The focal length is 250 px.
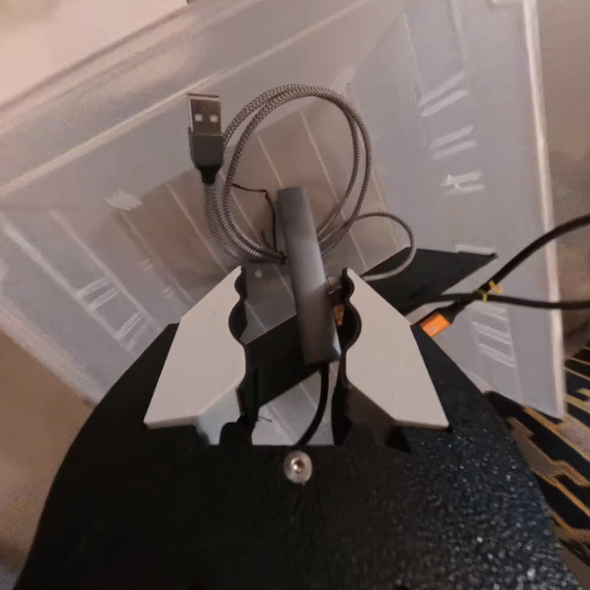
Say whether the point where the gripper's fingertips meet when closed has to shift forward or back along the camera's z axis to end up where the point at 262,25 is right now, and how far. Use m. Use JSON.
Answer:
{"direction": "back", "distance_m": 0.068}

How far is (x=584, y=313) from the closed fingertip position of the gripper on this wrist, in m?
0.40

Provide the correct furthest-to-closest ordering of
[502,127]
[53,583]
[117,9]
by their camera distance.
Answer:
[117,9] > [502,127] > [53,583]

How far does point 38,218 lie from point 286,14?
0.13m

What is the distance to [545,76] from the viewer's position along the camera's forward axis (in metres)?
0.21

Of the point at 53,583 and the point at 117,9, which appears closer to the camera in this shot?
the point at 53,583

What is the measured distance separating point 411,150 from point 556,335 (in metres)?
0.14

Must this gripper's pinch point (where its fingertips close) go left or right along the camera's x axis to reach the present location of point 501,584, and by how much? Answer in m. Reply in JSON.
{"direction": "right", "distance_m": 0.031}

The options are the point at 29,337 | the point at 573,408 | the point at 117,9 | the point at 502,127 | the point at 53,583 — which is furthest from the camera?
the point at 573,408

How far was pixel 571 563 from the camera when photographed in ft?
0.74

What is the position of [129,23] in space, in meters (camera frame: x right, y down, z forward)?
(-0.092, -0.150, 0.137)

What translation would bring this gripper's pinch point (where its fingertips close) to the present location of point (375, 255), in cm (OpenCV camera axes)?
(7.1, -2.0, 6.7)

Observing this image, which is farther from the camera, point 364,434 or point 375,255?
point 375,255

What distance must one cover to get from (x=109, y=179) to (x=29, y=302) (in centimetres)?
7.1

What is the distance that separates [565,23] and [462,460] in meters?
0.34

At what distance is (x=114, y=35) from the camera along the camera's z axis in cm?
13.7

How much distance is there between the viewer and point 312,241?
0.474ft

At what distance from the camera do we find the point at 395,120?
0.517 feet

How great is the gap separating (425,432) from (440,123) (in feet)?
0.51

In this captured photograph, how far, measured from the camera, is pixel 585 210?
261mm

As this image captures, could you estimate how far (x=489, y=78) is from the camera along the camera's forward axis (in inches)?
4.26

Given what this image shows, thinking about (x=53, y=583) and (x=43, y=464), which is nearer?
(x=53, y=583)

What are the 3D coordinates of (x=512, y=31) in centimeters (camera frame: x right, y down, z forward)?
(8.4, -10.1, 9.5)

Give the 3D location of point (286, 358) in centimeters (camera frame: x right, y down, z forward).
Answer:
(-0.5, 3.9, 15.4)

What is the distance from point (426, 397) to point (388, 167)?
0.575 feet

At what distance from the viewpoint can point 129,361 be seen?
114 mm

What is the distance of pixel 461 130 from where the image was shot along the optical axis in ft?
0.42
